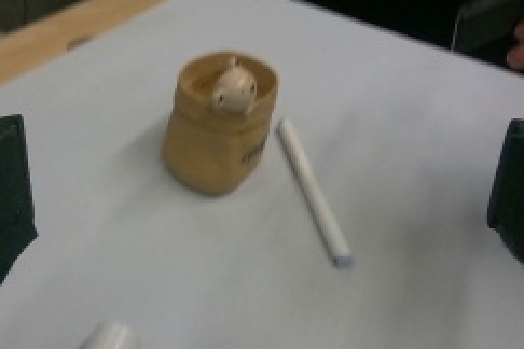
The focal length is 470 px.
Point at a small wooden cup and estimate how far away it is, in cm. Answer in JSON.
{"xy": [221, 126], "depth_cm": 31.0}
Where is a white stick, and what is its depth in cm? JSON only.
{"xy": [313, 188], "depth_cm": 34.9}
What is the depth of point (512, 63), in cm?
26.3
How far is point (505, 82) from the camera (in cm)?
52.7
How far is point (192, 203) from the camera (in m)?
0.338
